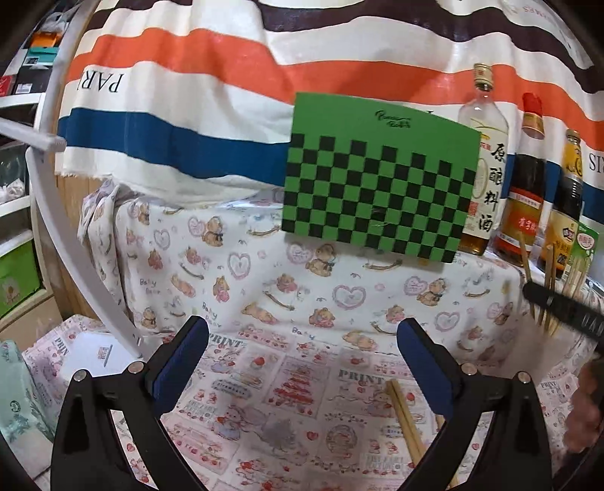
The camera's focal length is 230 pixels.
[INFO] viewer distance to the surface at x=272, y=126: 9.8 inches
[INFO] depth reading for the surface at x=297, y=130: 7.0 inches
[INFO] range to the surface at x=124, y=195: 10.9 inches
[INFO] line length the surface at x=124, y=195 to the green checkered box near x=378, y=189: 13.9 inches
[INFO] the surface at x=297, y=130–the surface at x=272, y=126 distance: 3.6 inches
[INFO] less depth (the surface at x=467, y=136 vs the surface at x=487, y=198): the surface at x=467, y=136
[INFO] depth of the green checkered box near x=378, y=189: 7.2 inches
